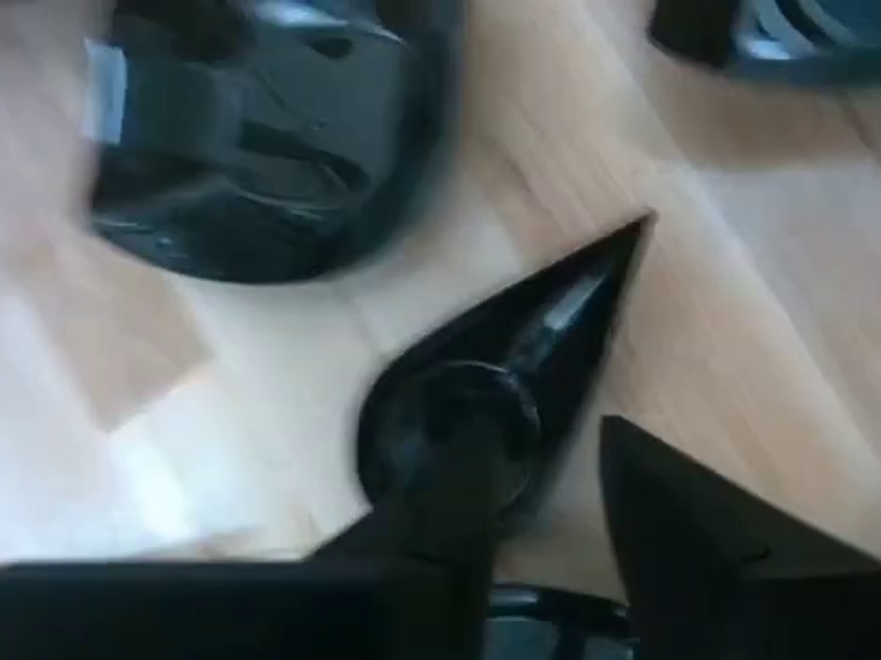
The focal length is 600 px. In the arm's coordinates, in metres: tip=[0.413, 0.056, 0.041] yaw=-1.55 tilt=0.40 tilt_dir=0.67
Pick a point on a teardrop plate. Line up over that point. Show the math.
Teardrop plate: at (502, 372)
Going straight down, the gripper lands at: (571, 408)
Error right in the image: about -0.017 m
Error up in the image: about 0.008 m
Image right, in the arm's axes = (cos(yaw), sin(yaw)) = (cos(-1.55), sin(-1.55)) = (0.021, -1.000)
Image up, in the arm's axes = (-sin(yaw), cos(yaw)) = (1.000, 0.021)
Move = error right * image right + error up * image up = -0.017 * (0.021, -1.000) + 0.008 * (1.000, 0.021) = (0.008, 0.017) m
Target = tip + move = (0.413, 0.056) + (0.008, 0.017) = (0.421, 0.073) m
Distance to move = sqrt(0.008^2 + 0.017^2) = 0.019 m
Lined up before moving (within 0.02 m)? 0.019 < 0.02, so yes
